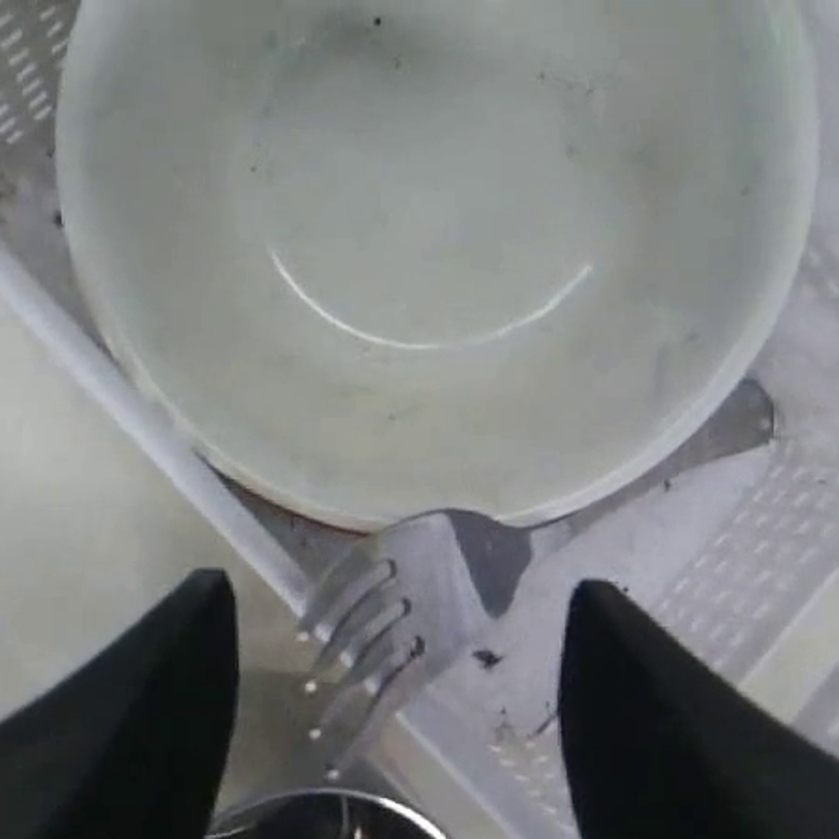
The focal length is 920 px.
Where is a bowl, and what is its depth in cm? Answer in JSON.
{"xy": [448, 252], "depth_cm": 21.0}
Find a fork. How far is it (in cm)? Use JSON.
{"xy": [414, 591], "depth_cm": 15.8}
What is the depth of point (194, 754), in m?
0.10
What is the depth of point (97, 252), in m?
0.16
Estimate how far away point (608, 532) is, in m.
0.26
